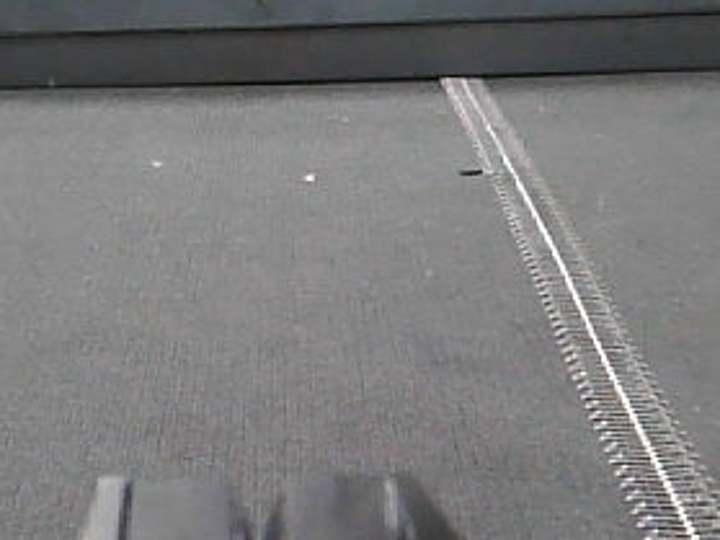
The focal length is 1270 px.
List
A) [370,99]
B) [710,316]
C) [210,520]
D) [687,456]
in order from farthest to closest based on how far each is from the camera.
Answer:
1. [370,99]
2. [710,316]
3. [687,456]
4. [210,520]

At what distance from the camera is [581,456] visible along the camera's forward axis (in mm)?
436

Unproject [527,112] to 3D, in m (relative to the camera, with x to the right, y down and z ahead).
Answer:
(0.106, -0.100, 0.819)

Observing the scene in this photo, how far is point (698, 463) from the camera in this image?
0.43m

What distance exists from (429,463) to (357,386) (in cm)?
6.1

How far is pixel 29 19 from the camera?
85.5 cm

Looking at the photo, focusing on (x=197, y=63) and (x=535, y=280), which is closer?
(x=535, y=280)

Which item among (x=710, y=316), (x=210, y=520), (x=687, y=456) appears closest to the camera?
(x=210, y=520)

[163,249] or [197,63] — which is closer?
[163,249]

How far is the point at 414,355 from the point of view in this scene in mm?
505

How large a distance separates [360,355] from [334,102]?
0.38 meters

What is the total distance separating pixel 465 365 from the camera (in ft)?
1.62

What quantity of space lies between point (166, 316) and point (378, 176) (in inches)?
7.97

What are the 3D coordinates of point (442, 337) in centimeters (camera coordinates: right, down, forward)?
(3.3, 2.7, 51.9)

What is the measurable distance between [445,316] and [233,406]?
0.11m

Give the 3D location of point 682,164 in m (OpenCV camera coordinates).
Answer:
(0.175, -0.058, 0.718)

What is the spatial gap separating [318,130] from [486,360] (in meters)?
0.32

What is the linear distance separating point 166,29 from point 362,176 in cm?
23.7

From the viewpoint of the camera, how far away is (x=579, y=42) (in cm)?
90.2

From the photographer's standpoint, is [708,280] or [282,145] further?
[282,145]

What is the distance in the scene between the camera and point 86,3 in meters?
0.85

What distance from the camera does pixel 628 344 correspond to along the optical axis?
1.687 ft

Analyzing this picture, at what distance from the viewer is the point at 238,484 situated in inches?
16.70
